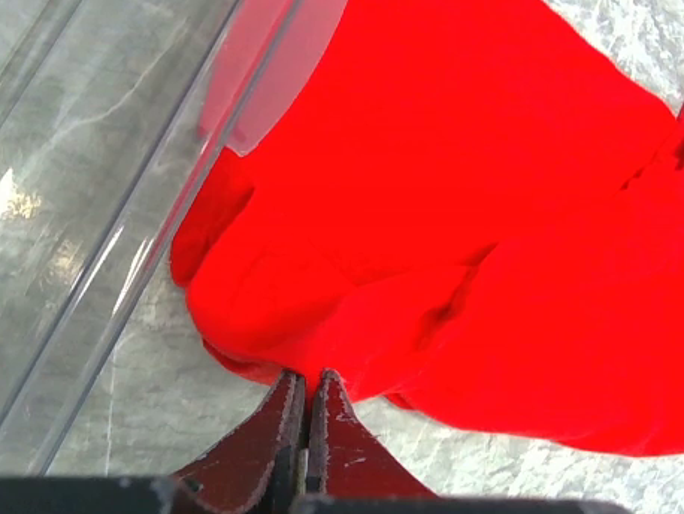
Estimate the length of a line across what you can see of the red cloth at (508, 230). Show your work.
Physical span ≈ 26.0 cm
Edges: (481, 430), (540, 0)
Apparent span = √((540 - 481)² + (430 - 0)²) = 434 px
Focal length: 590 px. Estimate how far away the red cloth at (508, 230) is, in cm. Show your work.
Depth = focal length × physical span / apparent span = 590 × 26.0 / 434 = 35.3 cm
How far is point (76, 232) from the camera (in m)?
0.23
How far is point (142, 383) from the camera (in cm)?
25.2
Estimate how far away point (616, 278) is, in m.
0.38
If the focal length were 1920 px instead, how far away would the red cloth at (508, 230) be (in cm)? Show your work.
Depth = focal length × physical span / apparent span = 1920 × 26.0 / 434 = 115.0 cm
